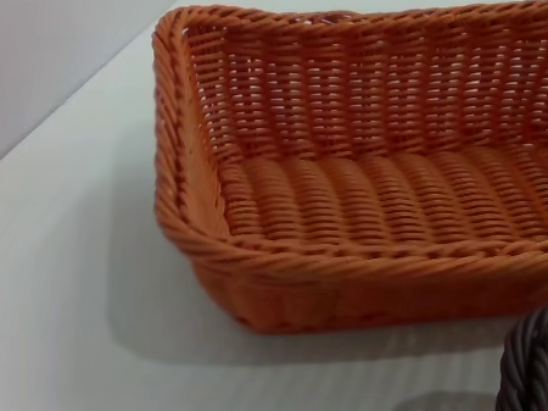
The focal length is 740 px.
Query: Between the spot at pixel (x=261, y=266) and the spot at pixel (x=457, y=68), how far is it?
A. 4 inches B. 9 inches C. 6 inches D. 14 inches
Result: B
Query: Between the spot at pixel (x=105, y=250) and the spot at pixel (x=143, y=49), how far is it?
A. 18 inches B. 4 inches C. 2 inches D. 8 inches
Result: D
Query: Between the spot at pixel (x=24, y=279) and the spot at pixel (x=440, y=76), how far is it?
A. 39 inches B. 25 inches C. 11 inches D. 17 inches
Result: C
